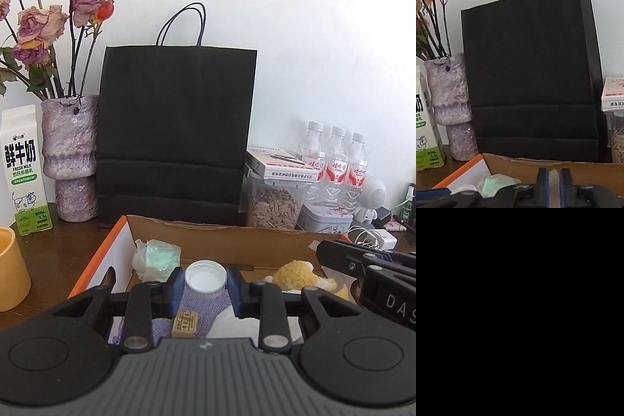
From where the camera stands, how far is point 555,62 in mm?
411

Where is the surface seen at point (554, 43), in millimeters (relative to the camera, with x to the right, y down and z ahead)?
(55, -100, 405)

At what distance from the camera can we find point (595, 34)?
18.02 inches

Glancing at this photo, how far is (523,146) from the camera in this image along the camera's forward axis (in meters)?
0.484

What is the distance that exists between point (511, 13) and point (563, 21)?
10.4 centimetres

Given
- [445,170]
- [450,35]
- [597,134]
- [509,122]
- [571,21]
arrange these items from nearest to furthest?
[571,21]
[597,134]
[509,122]
[445,170]
[450,35]

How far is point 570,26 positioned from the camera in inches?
14.99

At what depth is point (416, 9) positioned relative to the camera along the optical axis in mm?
450

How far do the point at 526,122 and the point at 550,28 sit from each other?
0.581 feet

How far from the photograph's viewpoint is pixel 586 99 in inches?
15.79

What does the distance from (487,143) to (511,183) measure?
0.613ft

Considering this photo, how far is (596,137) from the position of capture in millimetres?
411

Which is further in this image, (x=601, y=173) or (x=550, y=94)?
(x=550, y=94)

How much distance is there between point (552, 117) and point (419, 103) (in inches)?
11.66

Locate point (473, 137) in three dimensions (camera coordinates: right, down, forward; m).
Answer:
(-0.106, 0.076, 0.565)

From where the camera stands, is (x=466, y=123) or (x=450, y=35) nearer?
(x=466, y=123)

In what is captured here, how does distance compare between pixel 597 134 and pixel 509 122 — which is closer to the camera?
pixel 597 134

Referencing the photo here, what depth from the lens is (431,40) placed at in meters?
0.541

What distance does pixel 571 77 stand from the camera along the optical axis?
0.404 meters

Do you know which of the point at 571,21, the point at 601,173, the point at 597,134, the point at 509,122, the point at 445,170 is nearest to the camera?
the point at 601,173

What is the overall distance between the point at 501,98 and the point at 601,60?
212 millimetres

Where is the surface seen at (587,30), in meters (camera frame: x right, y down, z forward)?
(0.109, -0.121, 0.391)

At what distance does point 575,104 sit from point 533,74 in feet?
0.298
